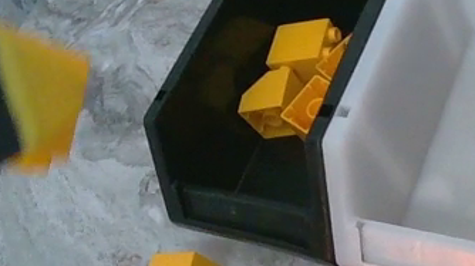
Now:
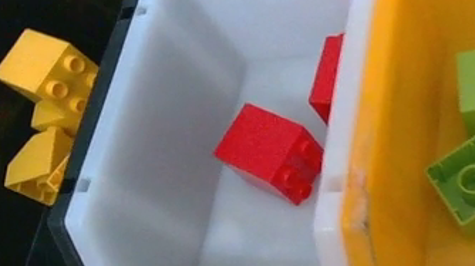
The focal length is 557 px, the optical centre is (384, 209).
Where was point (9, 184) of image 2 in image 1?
[241, 111]
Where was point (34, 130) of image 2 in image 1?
[268, 67]
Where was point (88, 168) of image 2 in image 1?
[348, 97]
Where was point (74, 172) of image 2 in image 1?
[334, 99]
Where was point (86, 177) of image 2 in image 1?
[345, 105]
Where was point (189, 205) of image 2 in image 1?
[410, 154]
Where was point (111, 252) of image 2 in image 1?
[353, 178]
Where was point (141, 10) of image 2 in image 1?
out of view
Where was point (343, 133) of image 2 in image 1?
out of view
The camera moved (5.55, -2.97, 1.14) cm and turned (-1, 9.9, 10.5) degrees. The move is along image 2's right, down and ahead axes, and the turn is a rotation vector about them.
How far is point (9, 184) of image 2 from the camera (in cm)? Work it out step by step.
Match in image 1: (241, 111)
Lens distortion: too large to triangulate
Estimated depth ≈ 30.9 cm
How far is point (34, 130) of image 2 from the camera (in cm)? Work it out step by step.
Match in image 1: (268, 67)
Lens distortion: small
Without the rotation = (268, 67) rotated by (1, -9.9, -10.5) degrees = (135, 82)
Shift in x = 135 − 34 = 101 px
Pixels from centre = 135 − 384 = -249 px
Depth = (focal length × move right − pixels from centre × move ahead) ÷ shift = (557 × 5.55 − (-249) × 1.14) ÷ 101 = (3091.35 − (-283.86)) ÷ 101 = 3375.21 ÷ 101 = 33.4 cm
